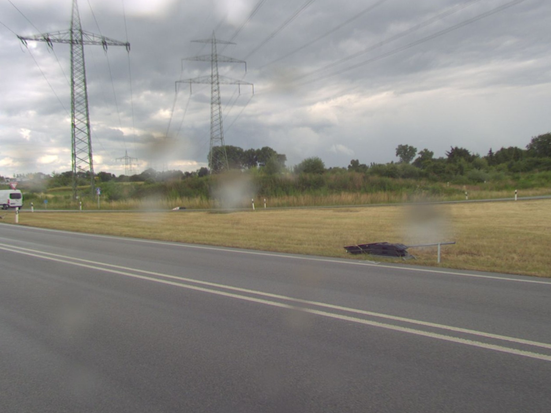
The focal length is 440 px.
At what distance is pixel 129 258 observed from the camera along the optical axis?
11.5 meters

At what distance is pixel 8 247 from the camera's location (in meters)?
14.5

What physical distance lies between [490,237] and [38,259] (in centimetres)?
1360

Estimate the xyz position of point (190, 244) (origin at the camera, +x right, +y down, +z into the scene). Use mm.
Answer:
(-2854, 1258, 14787)

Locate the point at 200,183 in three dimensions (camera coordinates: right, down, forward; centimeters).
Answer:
(-1034, -306, 6043)

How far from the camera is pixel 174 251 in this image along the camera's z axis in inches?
517

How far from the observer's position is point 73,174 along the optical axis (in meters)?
68.9

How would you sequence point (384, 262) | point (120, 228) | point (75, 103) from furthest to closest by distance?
1. point (75, 103)
2. point (120, 228)
3. point (384, 262)

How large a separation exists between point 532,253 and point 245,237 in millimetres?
9713

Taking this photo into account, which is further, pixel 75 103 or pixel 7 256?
pixel 75 103

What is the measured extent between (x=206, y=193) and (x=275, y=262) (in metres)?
50.3

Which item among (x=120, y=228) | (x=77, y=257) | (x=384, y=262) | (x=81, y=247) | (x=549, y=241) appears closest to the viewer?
(x=384, y=262)

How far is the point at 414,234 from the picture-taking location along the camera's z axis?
53.3ft

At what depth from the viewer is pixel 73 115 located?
68389mm

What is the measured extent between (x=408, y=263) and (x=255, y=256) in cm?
385

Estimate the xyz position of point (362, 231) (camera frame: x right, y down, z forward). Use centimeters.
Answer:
(363, 100, 1839)

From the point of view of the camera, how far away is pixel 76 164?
6658cm

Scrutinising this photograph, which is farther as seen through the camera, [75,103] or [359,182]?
[75,103]

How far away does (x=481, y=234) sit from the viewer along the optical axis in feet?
50.8

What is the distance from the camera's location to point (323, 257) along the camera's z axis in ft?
37.0

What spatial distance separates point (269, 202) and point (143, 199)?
1847 cm

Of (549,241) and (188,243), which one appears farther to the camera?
(188,243)

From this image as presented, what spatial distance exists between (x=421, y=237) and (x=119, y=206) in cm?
5070
